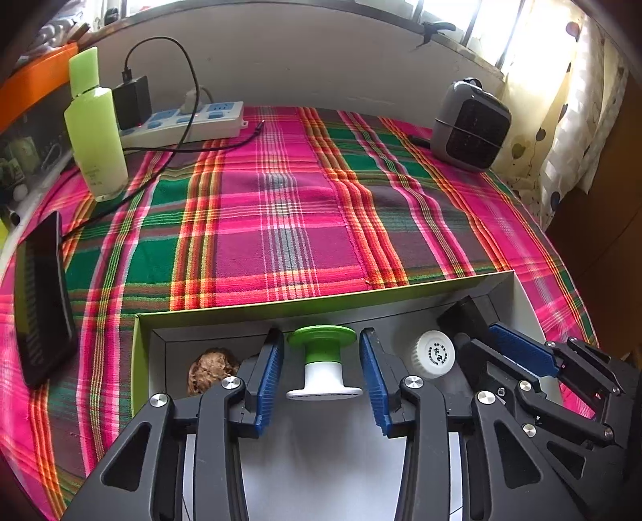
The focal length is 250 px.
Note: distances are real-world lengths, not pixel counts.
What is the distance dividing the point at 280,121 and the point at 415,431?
0.356m

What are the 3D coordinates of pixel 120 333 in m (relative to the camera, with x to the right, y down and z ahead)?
(-0.122, 0.037, 0.111)

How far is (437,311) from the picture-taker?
0.155m

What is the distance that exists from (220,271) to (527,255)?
1.078ft

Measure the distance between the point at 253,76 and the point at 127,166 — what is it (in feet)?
0.911

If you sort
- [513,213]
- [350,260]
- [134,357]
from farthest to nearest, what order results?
[513,213] > [350,260] > [134,357]

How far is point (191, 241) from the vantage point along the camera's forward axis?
0.512 feet

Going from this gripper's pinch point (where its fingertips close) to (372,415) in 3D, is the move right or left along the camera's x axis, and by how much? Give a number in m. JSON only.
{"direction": "right", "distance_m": 0.027}

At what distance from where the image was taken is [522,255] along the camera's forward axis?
224 millimetres

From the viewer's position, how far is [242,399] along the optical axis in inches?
2.93

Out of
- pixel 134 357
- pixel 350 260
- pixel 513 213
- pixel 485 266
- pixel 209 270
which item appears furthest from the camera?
pixel 513 213

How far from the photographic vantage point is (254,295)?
0.143 metres

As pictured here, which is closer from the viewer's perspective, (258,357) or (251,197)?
(258,357)

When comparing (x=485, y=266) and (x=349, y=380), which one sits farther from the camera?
(x=485, y=266)

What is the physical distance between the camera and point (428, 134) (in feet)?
1.225

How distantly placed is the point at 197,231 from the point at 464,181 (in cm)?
33.6

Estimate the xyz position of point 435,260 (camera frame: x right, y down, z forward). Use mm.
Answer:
(93, -10, 187)

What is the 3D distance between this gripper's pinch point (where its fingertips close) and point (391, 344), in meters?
0.043

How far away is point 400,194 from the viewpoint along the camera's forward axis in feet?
0.731

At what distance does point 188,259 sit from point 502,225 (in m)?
0.340

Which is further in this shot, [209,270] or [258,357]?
[209,270]

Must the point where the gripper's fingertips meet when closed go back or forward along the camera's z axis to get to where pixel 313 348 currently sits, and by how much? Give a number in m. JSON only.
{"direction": "back", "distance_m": 0.024}

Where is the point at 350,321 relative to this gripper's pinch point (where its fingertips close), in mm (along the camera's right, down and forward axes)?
(17, -7, 6)

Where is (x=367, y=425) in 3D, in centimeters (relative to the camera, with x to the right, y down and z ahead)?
(2.4, 8.0, 11.1)

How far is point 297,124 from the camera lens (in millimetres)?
293

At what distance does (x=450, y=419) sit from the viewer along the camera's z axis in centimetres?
6.2

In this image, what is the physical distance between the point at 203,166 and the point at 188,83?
27.6cm
